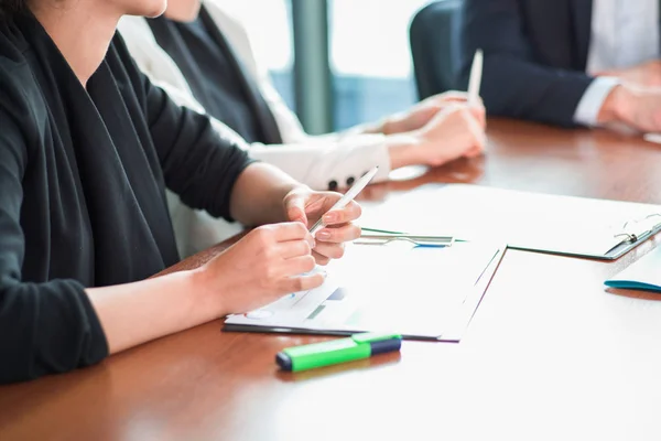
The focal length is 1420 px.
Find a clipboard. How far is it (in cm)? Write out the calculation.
Pixel: (388, 293)
Endpoints: (225, 324), (494, 273)
Size in pixels = √((494 - 225)² + (324 - 273)²) = 274 px
Physical size ≈ 26.7 cm
Depth = focal length · physical size / size in pixels = 1420 · 26.7 / 274 = 138.4 cm
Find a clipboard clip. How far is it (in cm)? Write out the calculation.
Pixel: (402, 236)
Endpoints: (360, 236), (454, 241)
Size in pixels = √((454 - 360)² + (241 - 236)²) = 94 px
Physical size ≈ 10.3 cm
Depth = focal length · physical size / size in pixels = 1420 · 10.3 / 94 = 155.6 cm
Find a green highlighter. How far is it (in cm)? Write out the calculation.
Pixel: (337, 351)
Endpoints: (275, 362), (401, 340)
Size in pixels = √((401 - 275)² + (362 - 340)²) = 128 px
Physical size ≈ 11.3 cm
Depth = focal length · physical size / size in pixels = 1420 · 11.3 / 128 = 125.4 cm
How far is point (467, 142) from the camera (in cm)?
194.6
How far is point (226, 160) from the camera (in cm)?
175.0
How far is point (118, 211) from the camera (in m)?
1.528
